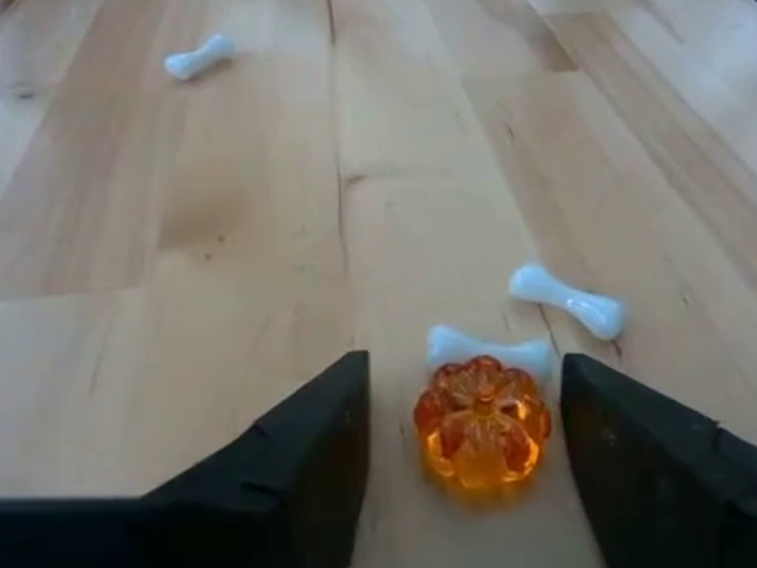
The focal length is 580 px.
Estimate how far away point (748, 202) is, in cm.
15.1
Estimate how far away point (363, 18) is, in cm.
22.9
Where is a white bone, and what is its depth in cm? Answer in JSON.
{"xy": [536, 288], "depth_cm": 12.6}
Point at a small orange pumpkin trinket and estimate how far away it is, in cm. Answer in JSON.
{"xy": [479, 409], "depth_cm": 10.0}
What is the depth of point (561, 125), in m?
0.175
